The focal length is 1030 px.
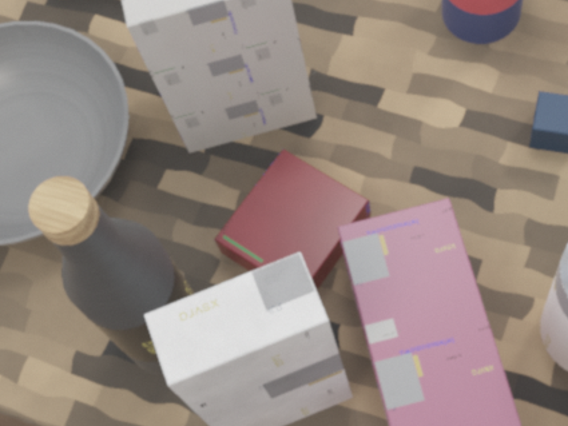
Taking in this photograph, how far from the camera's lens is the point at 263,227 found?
703mm

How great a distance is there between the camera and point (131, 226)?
1.874ft

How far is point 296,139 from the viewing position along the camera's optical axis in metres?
0.76

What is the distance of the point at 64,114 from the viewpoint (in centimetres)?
78.6

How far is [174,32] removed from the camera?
623 millimetres

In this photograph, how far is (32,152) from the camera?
2.549 feet

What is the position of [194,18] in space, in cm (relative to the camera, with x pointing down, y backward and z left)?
(-11.6, -61.5, 5.3)

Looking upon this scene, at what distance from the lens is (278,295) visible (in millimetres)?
522

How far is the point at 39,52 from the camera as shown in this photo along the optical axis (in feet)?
2.58

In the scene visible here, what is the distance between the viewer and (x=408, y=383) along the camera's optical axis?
0.60 m
